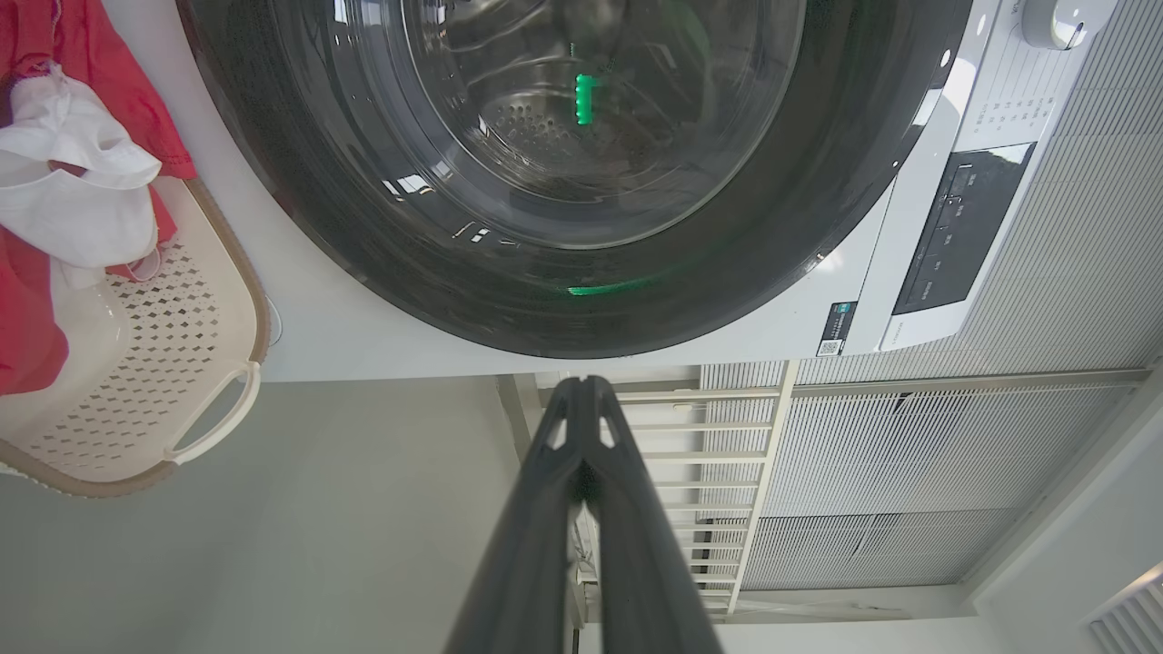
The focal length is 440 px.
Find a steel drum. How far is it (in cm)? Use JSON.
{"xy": [545, 127], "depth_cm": 39.1}
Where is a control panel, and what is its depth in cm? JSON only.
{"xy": [963, 228], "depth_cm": 46.4}
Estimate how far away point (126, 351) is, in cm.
42.4
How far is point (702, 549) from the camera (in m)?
2.15
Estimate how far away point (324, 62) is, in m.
0.33
